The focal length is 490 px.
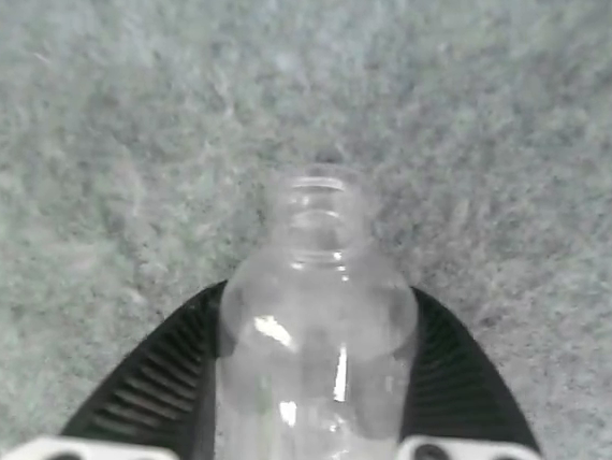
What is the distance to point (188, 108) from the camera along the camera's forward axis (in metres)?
0.11

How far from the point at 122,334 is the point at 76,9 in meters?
0.08

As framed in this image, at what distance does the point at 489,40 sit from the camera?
0.10 meters

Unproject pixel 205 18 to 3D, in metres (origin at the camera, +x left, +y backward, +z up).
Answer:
(0.021, -0.099, 0.043)

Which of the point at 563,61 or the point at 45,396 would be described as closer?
the point at 563,61

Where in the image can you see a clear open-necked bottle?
(318,338)

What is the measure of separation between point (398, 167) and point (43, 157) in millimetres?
82

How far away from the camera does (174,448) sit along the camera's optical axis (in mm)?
80

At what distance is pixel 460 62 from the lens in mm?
103

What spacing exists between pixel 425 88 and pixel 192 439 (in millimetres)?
82

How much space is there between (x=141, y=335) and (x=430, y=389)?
0.259ft

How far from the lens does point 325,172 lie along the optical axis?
112 mm

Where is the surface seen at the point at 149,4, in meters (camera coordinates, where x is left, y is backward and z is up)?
(0.032, -0.098, 0.046)

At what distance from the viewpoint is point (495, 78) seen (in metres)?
0.10

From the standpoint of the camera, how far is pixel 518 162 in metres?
0.11

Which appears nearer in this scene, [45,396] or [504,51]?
[504,51]

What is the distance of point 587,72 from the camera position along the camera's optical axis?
4.09 inches
